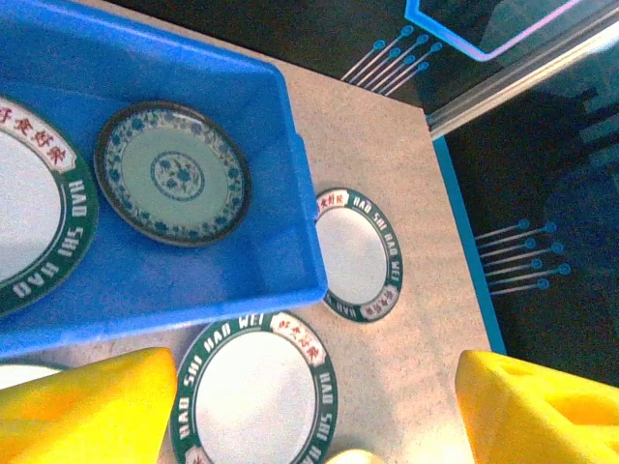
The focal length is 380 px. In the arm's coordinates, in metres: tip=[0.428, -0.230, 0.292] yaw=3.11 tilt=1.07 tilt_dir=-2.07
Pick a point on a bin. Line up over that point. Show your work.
Bin: at (281, 243)
Spot straight below the gripper: (95, 387)
Error right in the image ≈ 0.128 m
Error up in the image ≈ 0.136 m
Image right, in the arm's axes = (cos(yaw), sin(yaw)) = (cos(3.11), sin(3.11)) = (-1.000, 0.032)
Image up, in the arm's axes = (-sin(yaw), cos(yaw)) = (-0.032, -1.000)
Move = error right × image right + error up × image up = 0.128 × (-1.000, 0.032) + 0.136 × (-0.032, -1.000) = (-0.132, -0.132) m
New position = tip + move = (0.428, -0.230) + (-0.132, -0.132) = (0.296, -0.362) m
Distance to move = √((-0.132)² + (-0.132)²) = 0.187 m
Already lined up (within 0.02 m)? 0.187 ≥ 0.02, so no
